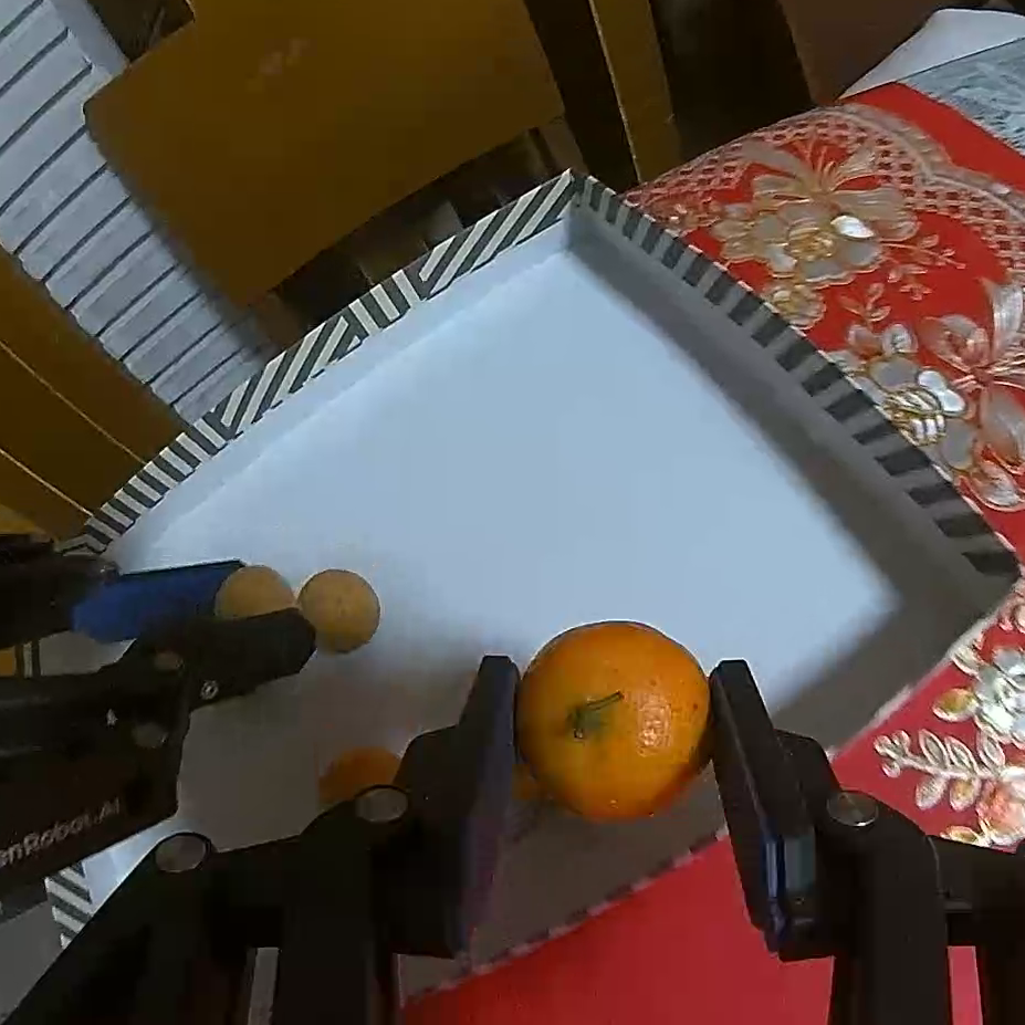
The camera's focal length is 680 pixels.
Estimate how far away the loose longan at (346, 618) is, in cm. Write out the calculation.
Real span ~ 2.6 cm
Edges: (324, 570), (360, 647)
Span in pixels = sqrt((360 - 324)**2 + (647 - 570)**2) = 85 px
Distance from the camera = focal length * real span / span in pixels = 680 * 2.6 / 85 = 20.8 cm
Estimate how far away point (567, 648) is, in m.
0.109
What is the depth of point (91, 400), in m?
0.550
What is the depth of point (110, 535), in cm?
24.1
